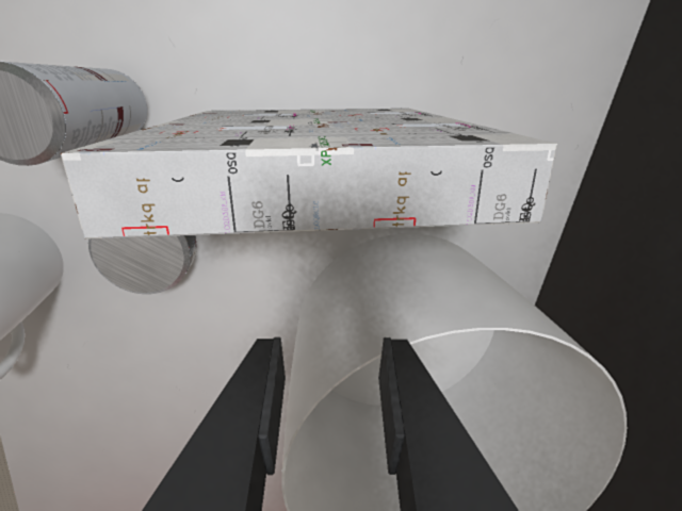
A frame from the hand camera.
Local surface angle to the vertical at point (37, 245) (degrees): 4
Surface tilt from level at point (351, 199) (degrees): 0
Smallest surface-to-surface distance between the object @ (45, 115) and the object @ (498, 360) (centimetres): 19.9
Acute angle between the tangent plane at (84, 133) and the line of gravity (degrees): 0
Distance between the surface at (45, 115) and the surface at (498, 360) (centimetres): 44.8
